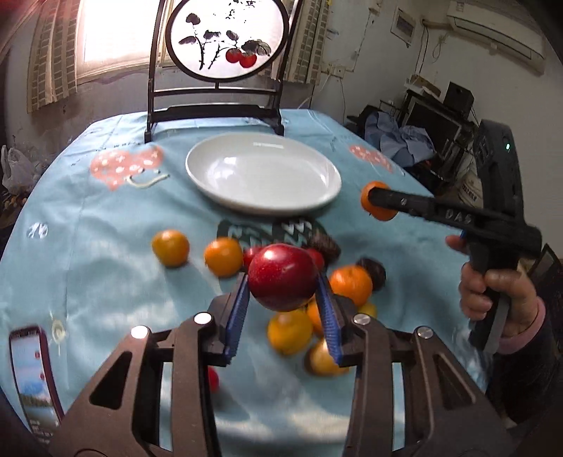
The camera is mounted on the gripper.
Input: How wide is the red apple at [283, 281], for grasping purposes? [m] Leave out the unit.
Output: 0.037
Input: Guess how far the white oval plate at [264, 172] is from the lens. [m] Leave out the unit.
Output: 0.370
Input: how far away is the white oval plate at [264, 172] from the black stand at [218, 70]
[m] Leave out the unit.
Output: 0.323
Input: the depth at the red apple at [283, 281]? [m] Leave out the unit.
Output: 0.102
Input: How far into the scene is the black stand at [218, 70], counting from the camera? [m] Leave out the unit.
Output: 0.425
